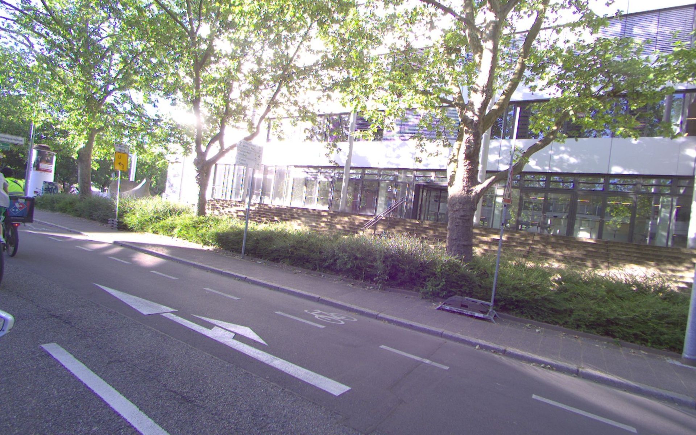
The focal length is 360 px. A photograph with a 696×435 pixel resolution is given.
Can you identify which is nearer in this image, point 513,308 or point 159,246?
point 513,308

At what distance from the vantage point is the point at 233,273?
8.96 metres

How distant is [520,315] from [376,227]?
372 inches

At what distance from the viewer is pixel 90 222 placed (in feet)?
56.3

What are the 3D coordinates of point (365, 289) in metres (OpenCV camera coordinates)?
(0.40, 1.47, 8.81)

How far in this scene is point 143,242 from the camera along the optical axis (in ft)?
41.1

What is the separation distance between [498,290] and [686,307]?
3.23m

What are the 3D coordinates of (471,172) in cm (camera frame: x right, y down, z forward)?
(294, -128, 863)

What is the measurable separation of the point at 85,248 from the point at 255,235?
186 inches

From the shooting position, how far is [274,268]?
10316mm

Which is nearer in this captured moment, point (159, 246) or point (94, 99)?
point (159, 246)

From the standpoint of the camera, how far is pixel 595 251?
43.0 feet

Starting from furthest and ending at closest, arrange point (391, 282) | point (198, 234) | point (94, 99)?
1. point (94, 99)
2. point (198, 234)
3. point (391, 282)

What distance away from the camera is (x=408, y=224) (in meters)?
17.7

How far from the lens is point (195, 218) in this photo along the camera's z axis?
44.5 ft

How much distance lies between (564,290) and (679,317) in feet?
6.28

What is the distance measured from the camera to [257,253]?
11.4m

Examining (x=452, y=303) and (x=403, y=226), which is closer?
(x=452, y=303)

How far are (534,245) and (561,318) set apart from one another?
7837 millimetres

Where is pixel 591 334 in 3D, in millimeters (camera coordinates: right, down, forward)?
(4497, 1919, 6643)

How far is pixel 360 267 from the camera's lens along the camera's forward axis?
30.6 feet

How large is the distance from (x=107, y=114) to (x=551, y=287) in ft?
70.3

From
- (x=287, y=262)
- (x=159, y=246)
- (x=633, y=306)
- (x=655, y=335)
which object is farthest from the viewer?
(x=159, y=246)
